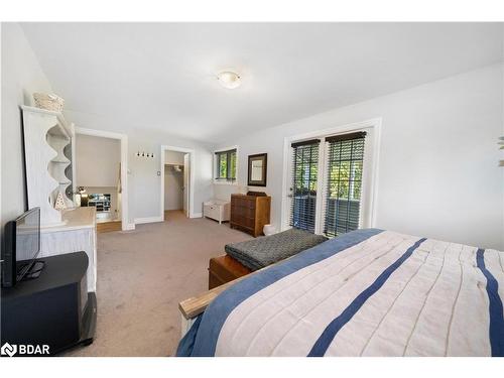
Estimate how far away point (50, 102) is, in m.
1.515
